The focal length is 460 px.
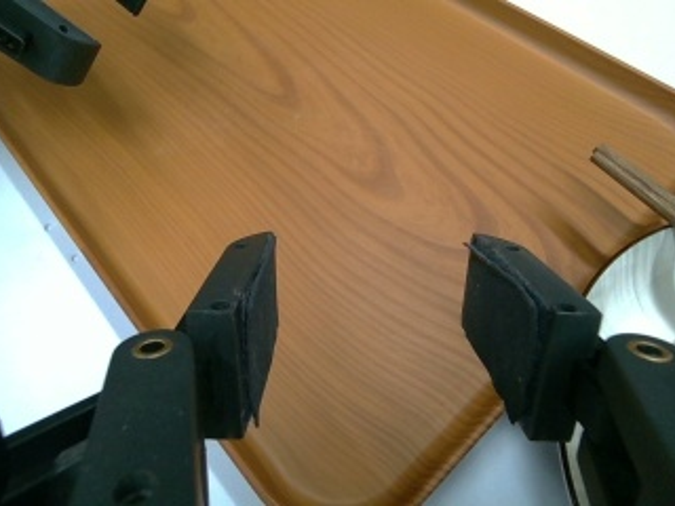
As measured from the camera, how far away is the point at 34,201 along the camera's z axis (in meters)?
0.204

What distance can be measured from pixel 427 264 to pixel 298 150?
3.30 inches

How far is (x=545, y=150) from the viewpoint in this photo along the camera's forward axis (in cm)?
22.2

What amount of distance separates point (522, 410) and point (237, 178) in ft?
0.544

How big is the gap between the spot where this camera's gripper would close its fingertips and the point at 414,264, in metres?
0.080

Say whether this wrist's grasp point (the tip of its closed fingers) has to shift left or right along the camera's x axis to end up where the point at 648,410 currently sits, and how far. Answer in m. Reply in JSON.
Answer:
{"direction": "right", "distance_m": 0.031}

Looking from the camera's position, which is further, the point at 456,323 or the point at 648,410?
the point at 456,323

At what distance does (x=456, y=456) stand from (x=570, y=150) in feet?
0.520

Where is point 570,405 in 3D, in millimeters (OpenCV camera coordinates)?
(38, 25, 75)

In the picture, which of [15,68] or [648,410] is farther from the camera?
[15,68]

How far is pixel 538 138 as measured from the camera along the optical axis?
227 millimetres

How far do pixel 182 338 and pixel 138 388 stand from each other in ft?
0.038

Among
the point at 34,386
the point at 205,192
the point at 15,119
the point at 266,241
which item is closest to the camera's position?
the point at 266,241

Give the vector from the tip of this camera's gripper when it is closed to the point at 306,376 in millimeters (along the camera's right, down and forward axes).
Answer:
(-19, 38, 51)

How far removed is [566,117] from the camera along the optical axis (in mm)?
235

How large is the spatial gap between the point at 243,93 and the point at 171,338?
19.8 centimetres

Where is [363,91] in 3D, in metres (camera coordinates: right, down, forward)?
(0.014, -0.086, 0.244)

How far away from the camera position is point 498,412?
150 millimetres

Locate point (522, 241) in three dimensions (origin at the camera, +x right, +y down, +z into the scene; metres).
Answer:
(0.078, -0.005, 0.195)

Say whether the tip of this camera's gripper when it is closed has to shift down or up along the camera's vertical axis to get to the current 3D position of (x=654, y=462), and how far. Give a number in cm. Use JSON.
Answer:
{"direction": "down", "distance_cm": 1.8}

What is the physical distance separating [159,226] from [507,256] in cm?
15.3

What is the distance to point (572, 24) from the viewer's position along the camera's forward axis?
27.8 centimetres

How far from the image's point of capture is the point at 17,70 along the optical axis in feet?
0.810

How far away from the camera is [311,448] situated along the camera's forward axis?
0.151 m

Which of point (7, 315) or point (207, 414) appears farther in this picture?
point (7, 315)

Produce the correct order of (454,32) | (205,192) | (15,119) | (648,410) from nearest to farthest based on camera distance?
1. (648,410)
2. (205,192)
3. (15,119)
4. (454,32)

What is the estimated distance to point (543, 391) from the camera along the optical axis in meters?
0.076
